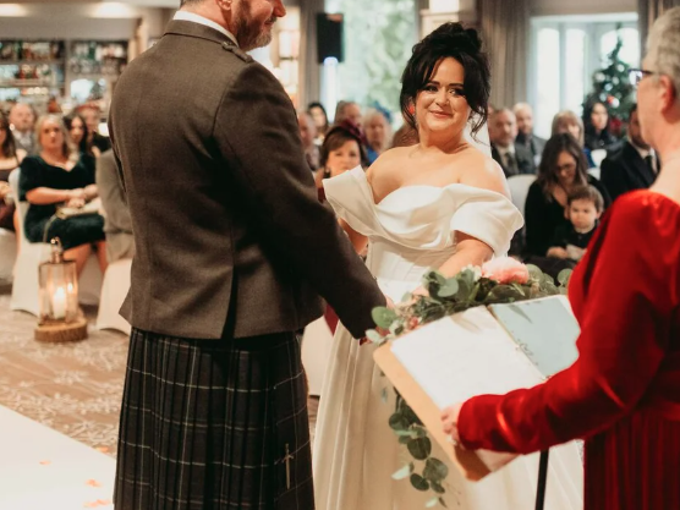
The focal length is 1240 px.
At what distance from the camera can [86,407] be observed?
19.4 feet

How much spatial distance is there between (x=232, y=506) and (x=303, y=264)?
50cm

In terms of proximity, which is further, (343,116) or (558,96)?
(558,96)

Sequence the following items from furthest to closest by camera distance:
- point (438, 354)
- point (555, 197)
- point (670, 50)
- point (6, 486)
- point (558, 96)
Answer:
point (558, 96) → point (555, 197) → point (6, 486) → point (438, 354) → point (670, 50)

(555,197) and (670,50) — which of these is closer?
(670,50)

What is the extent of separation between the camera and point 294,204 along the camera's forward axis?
229 centimetres

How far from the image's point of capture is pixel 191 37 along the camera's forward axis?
2344 mm

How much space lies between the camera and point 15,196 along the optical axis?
352 inches

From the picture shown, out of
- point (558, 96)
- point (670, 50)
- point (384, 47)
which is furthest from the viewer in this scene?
point (384, 47)

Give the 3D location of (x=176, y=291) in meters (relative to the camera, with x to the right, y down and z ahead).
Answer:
(-0.31, 0.07, 2.36)

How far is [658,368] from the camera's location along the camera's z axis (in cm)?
179

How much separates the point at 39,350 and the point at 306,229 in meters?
5.26

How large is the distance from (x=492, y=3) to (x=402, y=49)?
10.7ft

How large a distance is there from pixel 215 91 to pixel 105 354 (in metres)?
5.10

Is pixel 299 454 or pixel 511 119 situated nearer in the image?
pixel 299 454

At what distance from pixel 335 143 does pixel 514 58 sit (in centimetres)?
892

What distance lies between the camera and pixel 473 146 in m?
3.01

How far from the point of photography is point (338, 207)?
9.81 ft

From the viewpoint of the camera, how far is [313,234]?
2.33 metres

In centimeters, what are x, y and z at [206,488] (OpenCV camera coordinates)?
(-26, 46, 243)

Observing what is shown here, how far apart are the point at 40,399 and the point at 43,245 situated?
233 centimetres

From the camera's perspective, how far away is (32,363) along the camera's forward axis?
6915 mm

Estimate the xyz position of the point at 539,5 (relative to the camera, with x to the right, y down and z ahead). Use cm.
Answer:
(230, -287, 1428)
